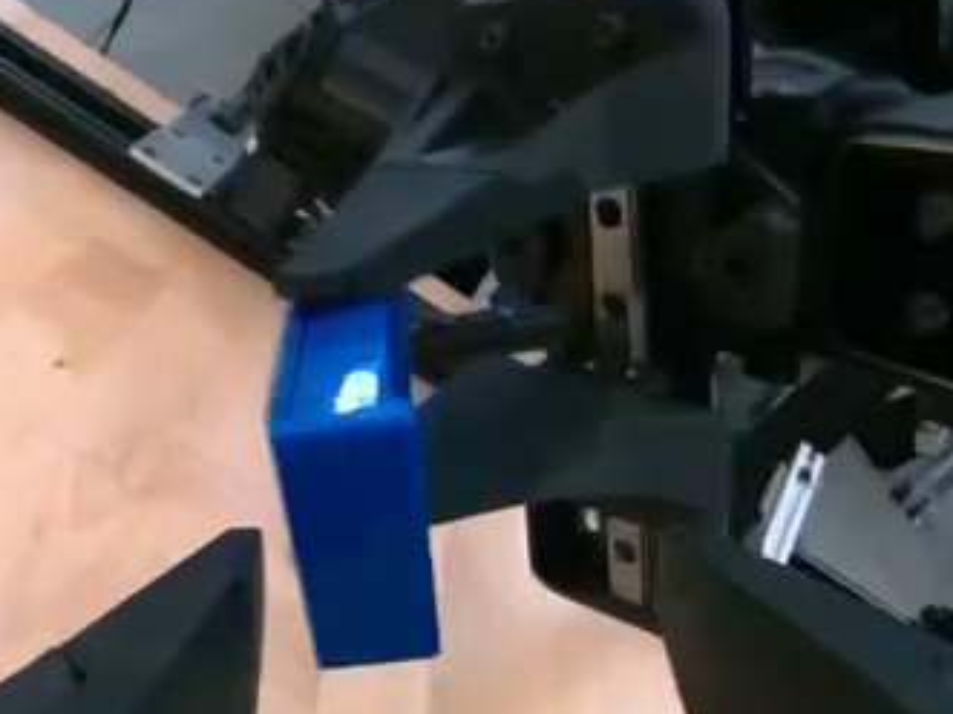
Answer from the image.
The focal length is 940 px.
- L/R offset from the jaws to the blue rectangular block (cm): left: 1.3
- Up or down in image to aim the gripper at the blue rectangular block: up
